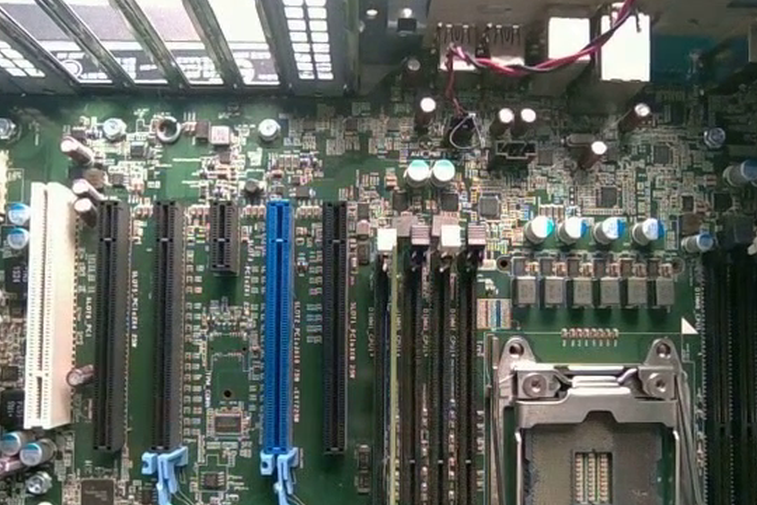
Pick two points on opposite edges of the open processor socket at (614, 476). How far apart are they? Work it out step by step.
Real span ≈ 7.8 cm
Opposite edges: (492, 474), (698, 478)
Span in pixels = sqrt((698 - 492)^2 + (478 - 474)^2) = 206 px
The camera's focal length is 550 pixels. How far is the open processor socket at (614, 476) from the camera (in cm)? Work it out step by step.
Distance from the camera = focal length * real span / span in pixels = 550 * 7.8 / 206 = 20.8 cm
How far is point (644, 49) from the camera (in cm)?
18.5
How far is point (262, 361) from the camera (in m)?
0.208
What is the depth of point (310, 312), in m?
0.209
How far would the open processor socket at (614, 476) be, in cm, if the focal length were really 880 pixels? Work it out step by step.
Distance from the camera = focal length * real span / span in pixels = 880 * 7.8 / 206 = 33.3 cm
